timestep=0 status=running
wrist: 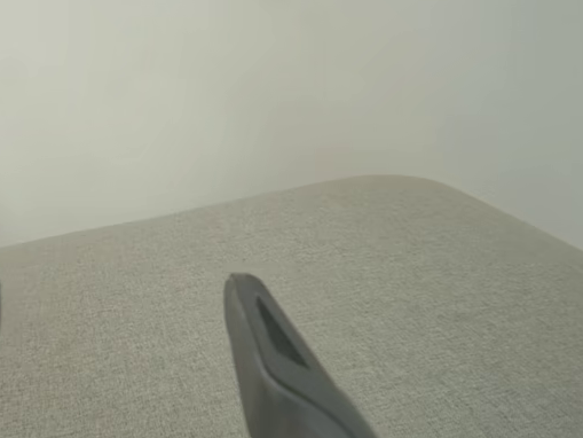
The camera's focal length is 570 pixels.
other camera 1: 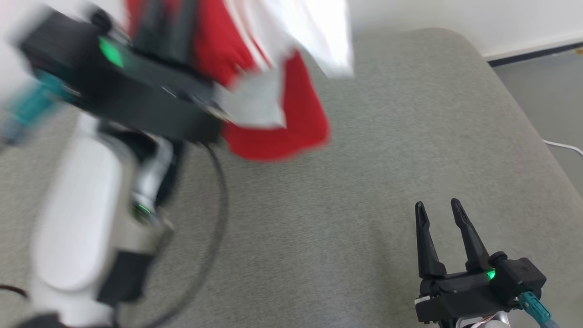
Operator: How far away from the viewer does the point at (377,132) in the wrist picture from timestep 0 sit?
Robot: around 0.711 m
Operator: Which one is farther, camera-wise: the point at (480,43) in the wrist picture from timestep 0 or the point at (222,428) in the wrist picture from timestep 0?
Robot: the point at (480,43) in the wrist picture from timestep 0
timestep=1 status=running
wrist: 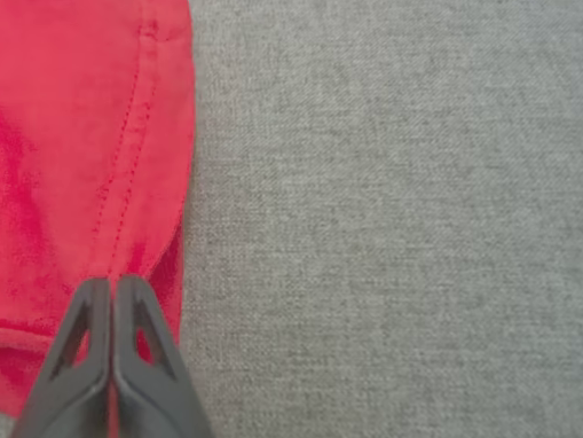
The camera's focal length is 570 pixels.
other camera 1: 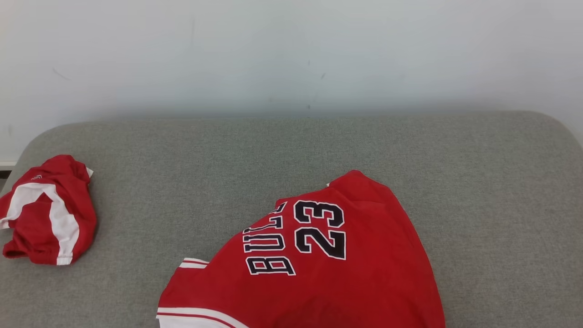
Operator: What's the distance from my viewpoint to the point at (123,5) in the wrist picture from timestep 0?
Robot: around 0.562 m
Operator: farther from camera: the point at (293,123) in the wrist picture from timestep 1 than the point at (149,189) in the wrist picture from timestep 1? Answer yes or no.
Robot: yes
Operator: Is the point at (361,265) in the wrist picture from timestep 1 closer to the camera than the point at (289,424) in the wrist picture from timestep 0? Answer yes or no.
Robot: no
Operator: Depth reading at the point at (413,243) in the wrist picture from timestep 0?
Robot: around 0.417 m
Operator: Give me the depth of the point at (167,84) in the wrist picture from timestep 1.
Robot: around 0.150 m
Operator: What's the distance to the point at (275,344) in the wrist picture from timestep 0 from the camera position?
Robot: around 0.095 m
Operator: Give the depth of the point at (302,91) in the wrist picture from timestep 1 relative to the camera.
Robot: around 0.161 m
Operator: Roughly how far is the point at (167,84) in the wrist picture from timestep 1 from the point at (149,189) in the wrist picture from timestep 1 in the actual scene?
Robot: around 0.034 m
